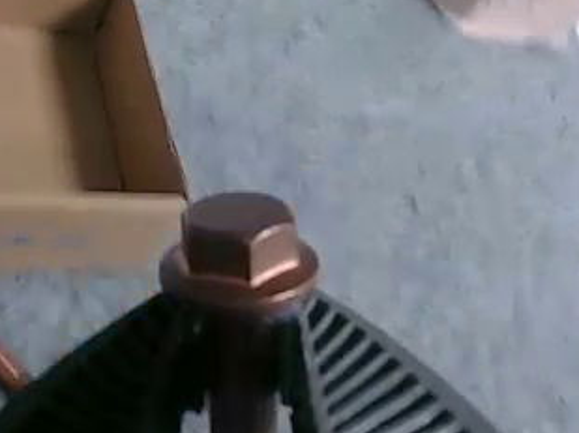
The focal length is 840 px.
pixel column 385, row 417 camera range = 3.8 inches
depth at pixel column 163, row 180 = 14.5 inches
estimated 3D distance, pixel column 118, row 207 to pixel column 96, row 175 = 2.8 inches
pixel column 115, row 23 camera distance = 16.8 inches
